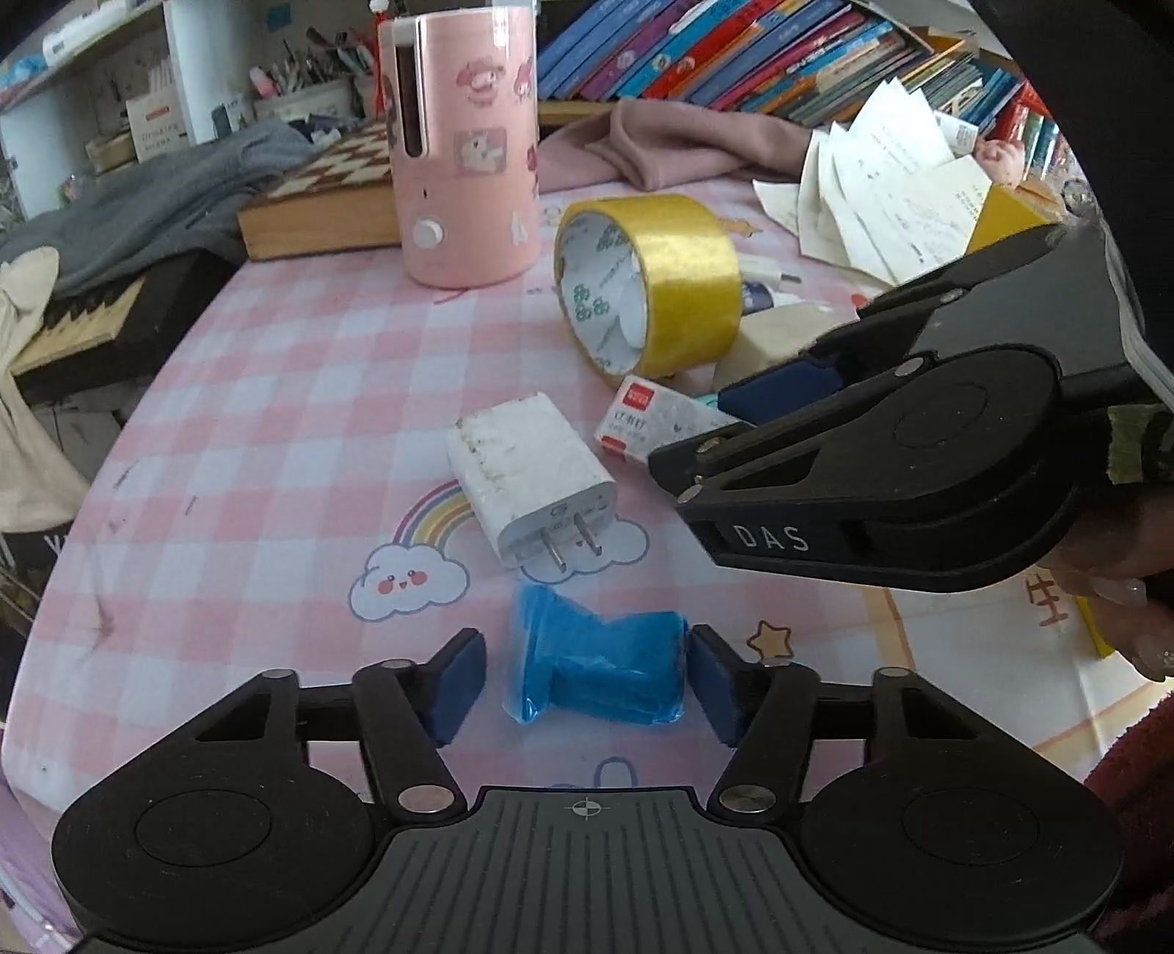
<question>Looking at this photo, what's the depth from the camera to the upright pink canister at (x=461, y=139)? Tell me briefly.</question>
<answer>Close to 220mm.</answer>
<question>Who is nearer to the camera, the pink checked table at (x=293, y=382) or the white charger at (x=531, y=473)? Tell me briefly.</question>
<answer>The white charger is nearer.</answer>
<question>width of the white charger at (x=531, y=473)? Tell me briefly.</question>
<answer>I'd say 44mm.</answer>
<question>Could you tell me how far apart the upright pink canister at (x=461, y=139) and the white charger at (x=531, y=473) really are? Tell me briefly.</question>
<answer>Roughly 181mm.</answer>
